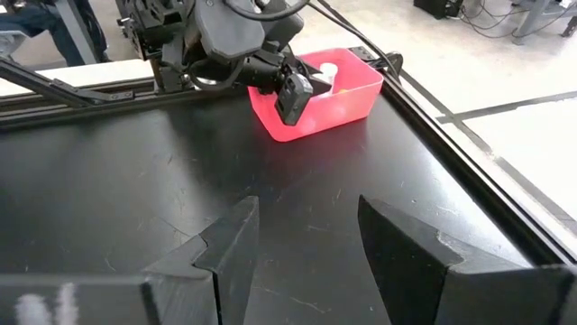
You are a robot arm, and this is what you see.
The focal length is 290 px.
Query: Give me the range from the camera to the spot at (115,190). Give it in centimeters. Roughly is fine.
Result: 37 cm.
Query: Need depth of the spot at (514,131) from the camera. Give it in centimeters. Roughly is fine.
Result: 173 cm.
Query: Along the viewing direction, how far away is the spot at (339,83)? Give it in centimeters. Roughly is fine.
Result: 51 cm.
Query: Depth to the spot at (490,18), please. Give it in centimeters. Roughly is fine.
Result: 288 cm.
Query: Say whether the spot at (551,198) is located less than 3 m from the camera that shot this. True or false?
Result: True.
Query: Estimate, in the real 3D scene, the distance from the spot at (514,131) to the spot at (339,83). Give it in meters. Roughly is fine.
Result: 1.75 m.
